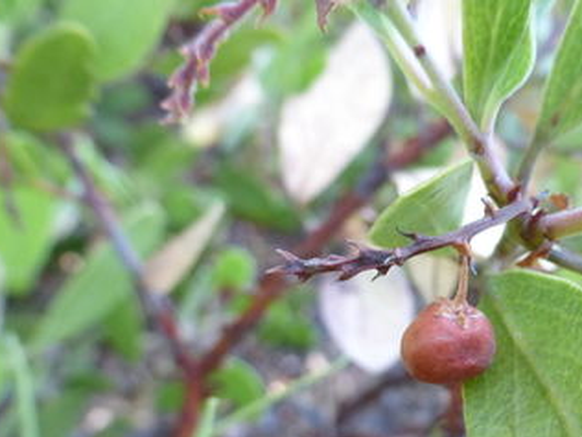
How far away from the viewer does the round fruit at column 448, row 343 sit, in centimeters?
13

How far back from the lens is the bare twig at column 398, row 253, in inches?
5

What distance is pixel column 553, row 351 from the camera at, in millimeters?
138

